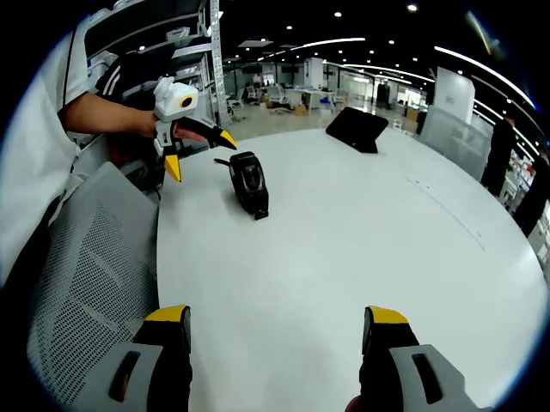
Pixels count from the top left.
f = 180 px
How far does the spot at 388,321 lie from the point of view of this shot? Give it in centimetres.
7.8
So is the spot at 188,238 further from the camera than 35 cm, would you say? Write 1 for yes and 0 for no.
0
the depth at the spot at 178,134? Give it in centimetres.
30.6
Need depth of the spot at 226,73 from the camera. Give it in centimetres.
410.7
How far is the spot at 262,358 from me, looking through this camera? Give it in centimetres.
13.9
